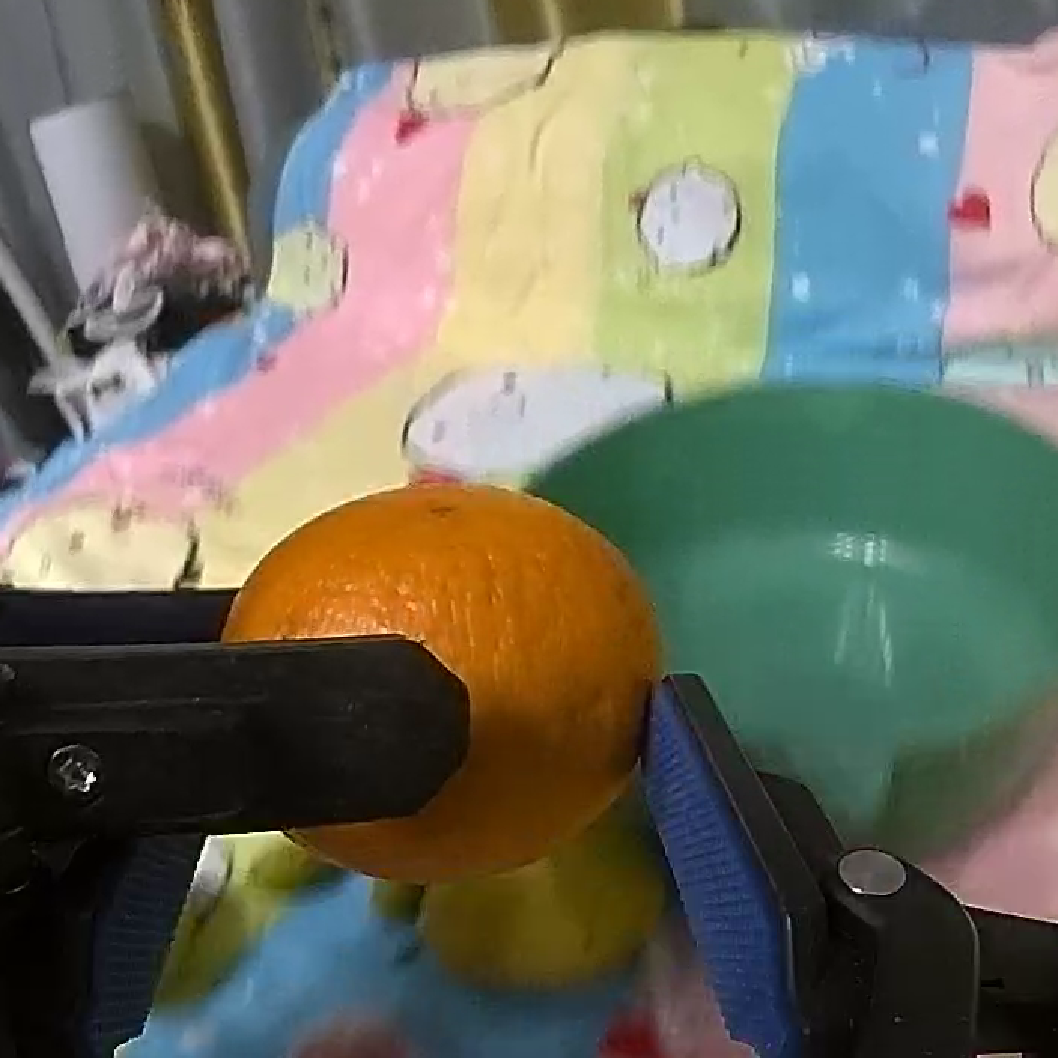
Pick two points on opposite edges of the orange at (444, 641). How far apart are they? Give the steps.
Actual size ≈ 5.4 cm
Edge pixels: (391, 490), (523, 864)
Apparent size = sqrt((523 - 391)^2 + (864 - 490)^2) = 397 px
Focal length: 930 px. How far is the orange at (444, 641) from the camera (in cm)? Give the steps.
Depth = focal length * actual size / apparent size = 930 * 5.4 / 397 = 12.6 cm
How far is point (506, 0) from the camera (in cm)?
104.1
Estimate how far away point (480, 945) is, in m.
0.22
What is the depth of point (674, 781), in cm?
10.7
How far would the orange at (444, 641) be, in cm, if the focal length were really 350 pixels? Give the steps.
Depth = focal length * actual size / apparent size = 350 * 5.4 / 397 = 4.8 cm
